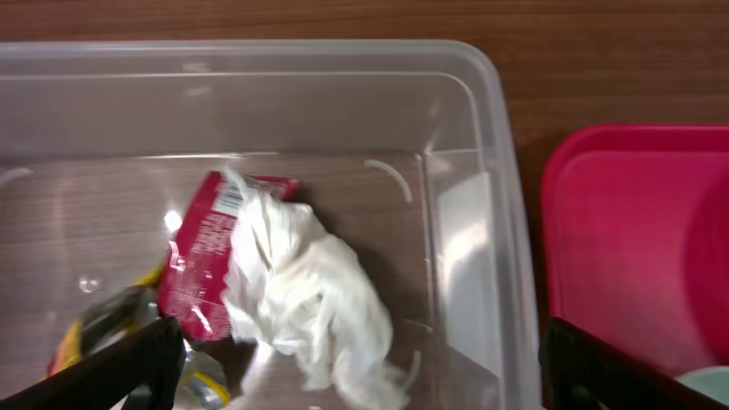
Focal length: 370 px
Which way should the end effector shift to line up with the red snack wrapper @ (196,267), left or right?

Left.

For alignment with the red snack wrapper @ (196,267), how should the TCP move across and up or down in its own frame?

Left 82 mm, then down 34 mm.

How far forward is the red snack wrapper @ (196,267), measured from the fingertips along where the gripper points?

78 mm.

